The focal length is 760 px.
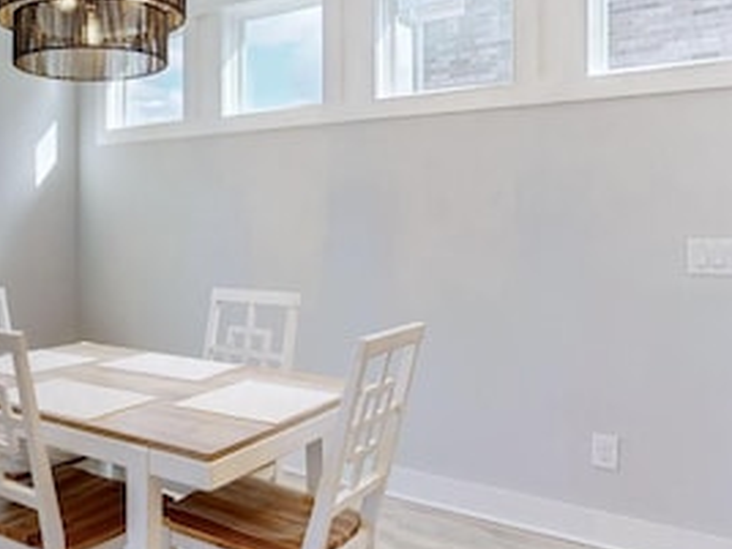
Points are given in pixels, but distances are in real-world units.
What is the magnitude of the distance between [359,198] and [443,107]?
547mm

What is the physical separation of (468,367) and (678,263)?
884 mm

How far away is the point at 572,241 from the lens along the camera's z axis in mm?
3172

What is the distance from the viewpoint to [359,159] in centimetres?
353

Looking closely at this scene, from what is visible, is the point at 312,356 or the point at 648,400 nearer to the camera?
the point at 648,400

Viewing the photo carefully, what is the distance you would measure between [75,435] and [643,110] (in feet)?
7.69

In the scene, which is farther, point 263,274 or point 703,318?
point 263,274

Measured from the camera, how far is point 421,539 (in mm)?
3094

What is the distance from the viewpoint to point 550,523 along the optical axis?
325 centimetres

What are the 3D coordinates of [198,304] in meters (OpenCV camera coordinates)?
(-0.91, 0.16, 3.97)

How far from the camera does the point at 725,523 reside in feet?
9.85

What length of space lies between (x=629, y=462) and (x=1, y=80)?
3.49 m

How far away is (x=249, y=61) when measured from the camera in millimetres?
3934

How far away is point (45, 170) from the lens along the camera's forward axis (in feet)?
13.5

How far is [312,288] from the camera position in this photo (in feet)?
12.0

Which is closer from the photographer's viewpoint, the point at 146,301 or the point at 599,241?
the point at 599,241

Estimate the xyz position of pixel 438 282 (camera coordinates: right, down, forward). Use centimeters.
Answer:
(28, 3, 341)

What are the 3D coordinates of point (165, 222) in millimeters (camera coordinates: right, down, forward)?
(-1113, -287, 4037)

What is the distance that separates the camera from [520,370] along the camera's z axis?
3.29 metres

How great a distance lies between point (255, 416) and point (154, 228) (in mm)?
2395

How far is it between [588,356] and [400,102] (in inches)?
51.3
